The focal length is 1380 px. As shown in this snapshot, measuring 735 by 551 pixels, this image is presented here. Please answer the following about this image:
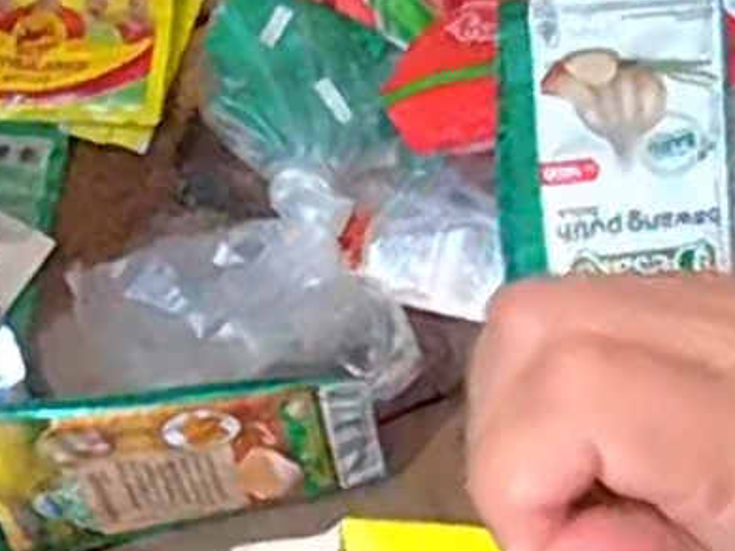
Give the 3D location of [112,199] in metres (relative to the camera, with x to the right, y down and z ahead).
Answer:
(-0.075, -0.023, 0.413)

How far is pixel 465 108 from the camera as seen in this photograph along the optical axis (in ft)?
1.224

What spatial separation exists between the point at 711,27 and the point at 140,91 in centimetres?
17.0

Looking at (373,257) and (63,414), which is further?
(373,257)

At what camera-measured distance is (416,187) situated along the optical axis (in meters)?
0.400

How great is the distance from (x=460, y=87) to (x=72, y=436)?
0.137 metres

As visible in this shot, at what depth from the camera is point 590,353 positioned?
7.98 inches

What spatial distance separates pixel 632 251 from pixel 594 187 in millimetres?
21

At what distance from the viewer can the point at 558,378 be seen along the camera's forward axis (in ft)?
0.656

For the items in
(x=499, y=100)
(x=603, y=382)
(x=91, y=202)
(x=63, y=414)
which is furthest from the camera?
(x=91, y=202)

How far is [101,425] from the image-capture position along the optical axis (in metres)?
0.334

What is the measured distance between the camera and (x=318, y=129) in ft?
1.292

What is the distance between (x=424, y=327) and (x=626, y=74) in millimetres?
91

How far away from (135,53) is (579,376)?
0.259m

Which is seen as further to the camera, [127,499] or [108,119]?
[108,119]

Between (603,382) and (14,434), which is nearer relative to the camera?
(603,382)

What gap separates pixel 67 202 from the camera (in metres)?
0.411

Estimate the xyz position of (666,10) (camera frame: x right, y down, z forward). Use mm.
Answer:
(81, -72, 368)

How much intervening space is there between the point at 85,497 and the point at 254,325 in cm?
6.0

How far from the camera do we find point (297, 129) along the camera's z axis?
390 millimetres

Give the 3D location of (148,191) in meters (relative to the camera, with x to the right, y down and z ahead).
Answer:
(-0.065, -0.025, 0.416)

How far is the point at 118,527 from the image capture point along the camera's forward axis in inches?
14.52

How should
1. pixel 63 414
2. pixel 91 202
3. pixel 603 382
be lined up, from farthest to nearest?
pixel 91 202
pixel 63 414
pixel 603 382
